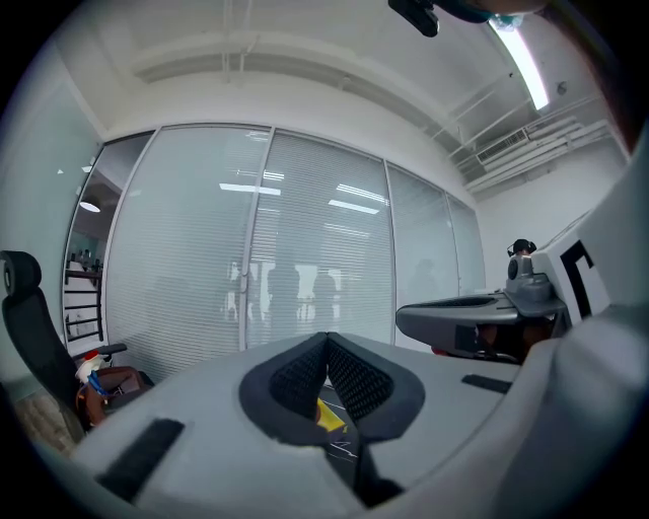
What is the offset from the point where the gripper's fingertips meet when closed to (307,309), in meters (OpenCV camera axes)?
(-0.119, 0.271, 0.813)

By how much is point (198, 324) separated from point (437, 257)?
2086mm

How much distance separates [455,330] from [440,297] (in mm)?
1720

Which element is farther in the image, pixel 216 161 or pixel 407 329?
pixel 216 161

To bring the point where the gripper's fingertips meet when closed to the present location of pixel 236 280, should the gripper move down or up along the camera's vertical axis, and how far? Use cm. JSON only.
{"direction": "down", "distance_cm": 7.6}

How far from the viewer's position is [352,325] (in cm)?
100.3

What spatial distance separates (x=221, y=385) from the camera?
0.043 metres

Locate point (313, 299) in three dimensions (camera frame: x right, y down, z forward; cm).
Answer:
(-7.4, 26.4, 94.6)

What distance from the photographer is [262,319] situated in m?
0.824

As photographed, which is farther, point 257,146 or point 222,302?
point 257,146

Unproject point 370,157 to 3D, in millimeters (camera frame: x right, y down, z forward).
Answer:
(452, -1009, 1340)

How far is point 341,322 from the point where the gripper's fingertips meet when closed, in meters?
0.957

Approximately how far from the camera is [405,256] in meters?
1.242

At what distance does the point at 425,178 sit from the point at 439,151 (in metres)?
1.240

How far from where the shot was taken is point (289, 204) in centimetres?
99.3

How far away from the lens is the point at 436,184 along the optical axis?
1643 mm

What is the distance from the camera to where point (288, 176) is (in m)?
1.020

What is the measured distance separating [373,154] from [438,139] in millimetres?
2032

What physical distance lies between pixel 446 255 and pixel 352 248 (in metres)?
1.248

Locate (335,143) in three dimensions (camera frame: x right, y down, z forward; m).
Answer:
(0.088, -1.056, 1.212)

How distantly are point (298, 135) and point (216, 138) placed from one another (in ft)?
2.244

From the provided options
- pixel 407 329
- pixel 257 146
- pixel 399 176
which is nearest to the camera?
pixel 407 329

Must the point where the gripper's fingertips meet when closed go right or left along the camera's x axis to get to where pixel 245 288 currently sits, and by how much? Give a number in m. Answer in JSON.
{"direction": "left", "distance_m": 0.467}

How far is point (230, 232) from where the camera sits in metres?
0.837

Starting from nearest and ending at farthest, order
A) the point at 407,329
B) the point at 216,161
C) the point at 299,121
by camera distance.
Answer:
the point at 407,329
the point at 216,161
the point at 299,121

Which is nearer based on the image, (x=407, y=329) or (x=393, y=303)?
(x=407, y=329)

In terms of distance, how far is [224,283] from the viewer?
2.573ft
